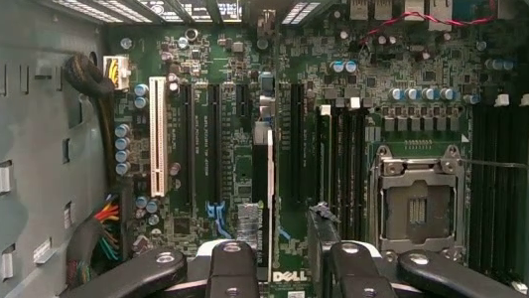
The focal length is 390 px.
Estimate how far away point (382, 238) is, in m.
0.301
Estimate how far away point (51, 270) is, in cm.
20.8
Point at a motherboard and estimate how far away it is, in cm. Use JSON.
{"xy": [303, 90], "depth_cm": 28.5}
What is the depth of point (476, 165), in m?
0.305
